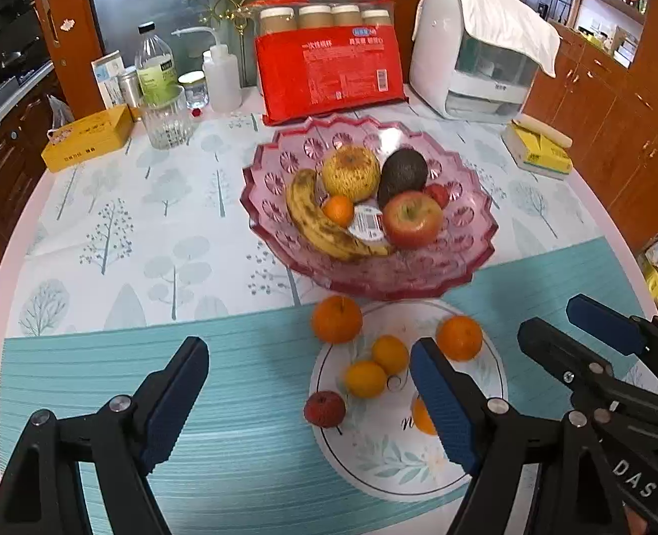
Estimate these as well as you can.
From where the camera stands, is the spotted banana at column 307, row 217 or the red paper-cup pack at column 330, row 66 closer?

I'd say the spotted banana.

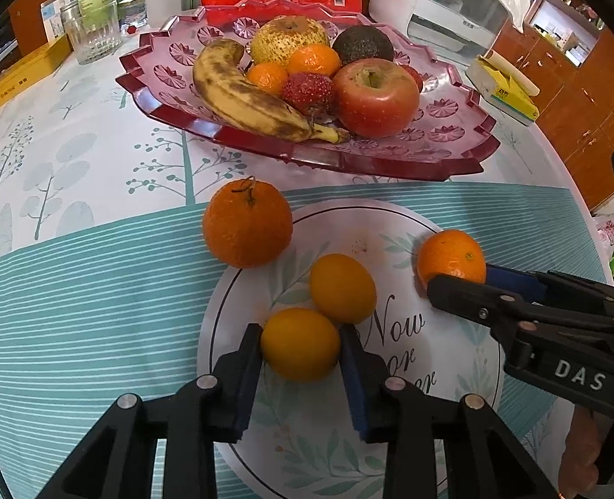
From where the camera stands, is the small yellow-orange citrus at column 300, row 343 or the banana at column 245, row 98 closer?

I'd say the small yellow-orange citrus.

